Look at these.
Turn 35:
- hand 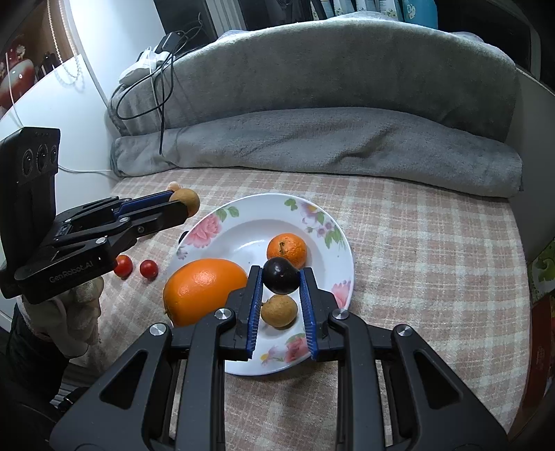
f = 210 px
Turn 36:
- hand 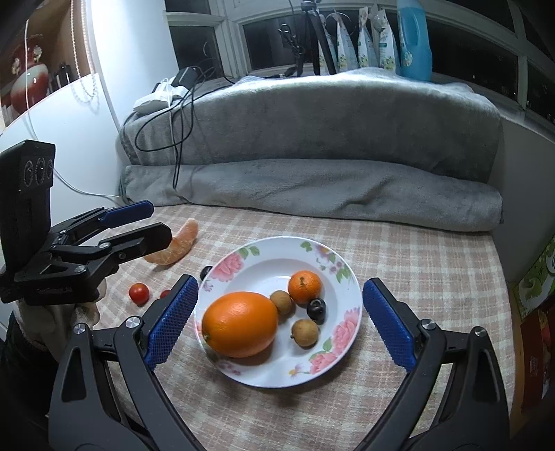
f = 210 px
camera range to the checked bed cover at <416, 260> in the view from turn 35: 17.8 cm
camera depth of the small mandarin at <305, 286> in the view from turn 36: 21.0 cm
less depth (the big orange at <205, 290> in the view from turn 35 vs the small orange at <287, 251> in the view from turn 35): the big orange
